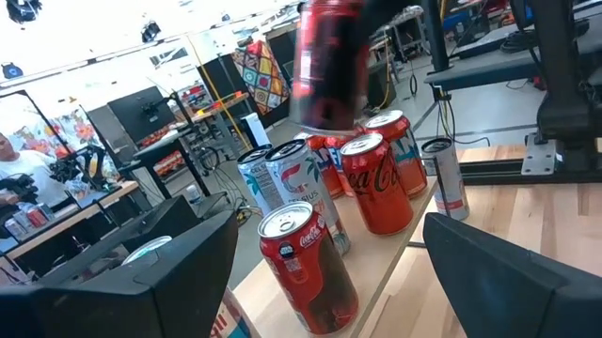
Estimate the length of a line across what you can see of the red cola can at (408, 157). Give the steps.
Physical span ≈ 12.7 cm
Endpoints: (379, 113), (426, 185)
Apparent span = √((426 − 379)² + (185 − 113)²) = 86 px
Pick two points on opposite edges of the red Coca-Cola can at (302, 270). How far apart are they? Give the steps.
Physical span ≈ 5.9 cm
Endpoints: (280, 281), (339, 255)
Apparent span = √((339 − 280)² + (281 − 255)²) = 64 px
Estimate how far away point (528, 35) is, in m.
0.889
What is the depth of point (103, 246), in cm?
235.8
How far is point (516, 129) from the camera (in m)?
2.510
